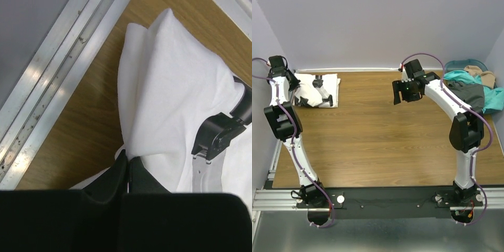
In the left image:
How much distance separates the camera from the aluminium rail near (43, 89)? Use m. Answer: 0.195
How much distance separates the camera from the white t-shirt near (179, 84)? Use m. Answer: 0.151
How much distance separates the camera from the surface at (179, 12)? Use m. Answer: 0.207
How much distance separates the camera from the surface at (48, 47)? Use m. Answer: 0.190
How much distance separates the camera from the surface at (22, 145)? Use m. Answer: 0.200
How much distance separates the camera from the surface at (116, 90)? Use m. Answer: 0.206
whats closer to the camera the surface at (18, 181) or the surface at (219, 81) Answer: surface at (219, 81)
Let me know whether the surface at (84, 33) is farther from the camera than 0.12 m. Answer: Yes.
